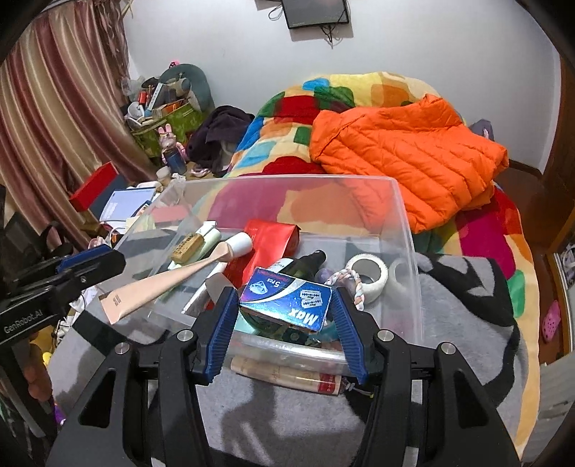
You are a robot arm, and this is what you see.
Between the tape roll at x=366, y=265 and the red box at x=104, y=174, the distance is 117.6 cm.
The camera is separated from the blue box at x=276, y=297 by 11.8 cm.
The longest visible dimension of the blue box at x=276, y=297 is 4.7 cm.
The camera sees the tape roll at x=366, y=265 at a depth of 18.1 cm.
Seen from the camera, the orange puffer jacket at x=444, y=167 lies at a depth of 30.6 cm.
